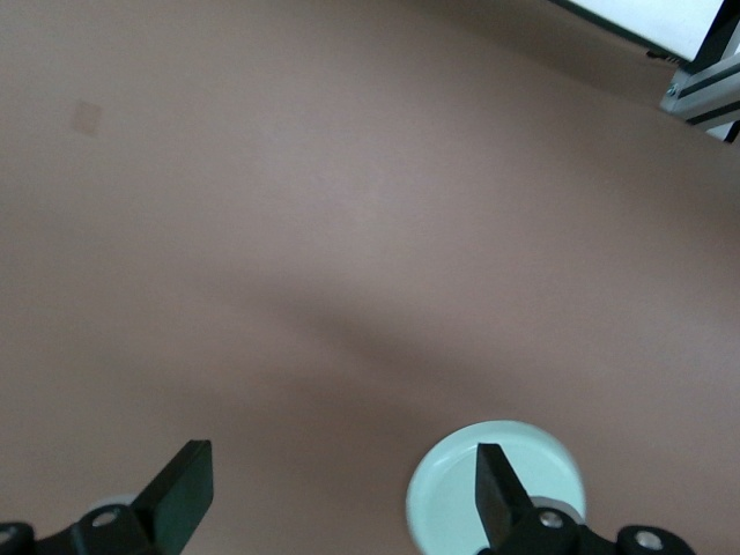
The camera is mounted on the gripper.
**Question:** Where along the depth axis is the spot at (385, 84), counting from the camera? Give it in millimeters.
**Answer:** Roughly 419 mm.

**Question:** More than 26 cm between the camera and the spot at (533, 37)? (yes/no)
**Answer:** Yes.

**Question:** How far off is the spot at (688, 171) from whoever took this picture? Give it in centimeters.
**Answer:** Roughly 43.4 cm.

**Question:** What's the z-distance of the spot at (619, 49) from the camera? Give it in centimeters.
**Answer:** Roughly 41.7 cm.

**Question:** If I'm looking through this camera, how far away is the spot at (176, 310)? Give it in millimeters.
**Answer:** Roughly 444 mm.

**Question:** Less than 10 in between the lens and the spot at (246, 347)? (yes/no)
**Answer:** No.

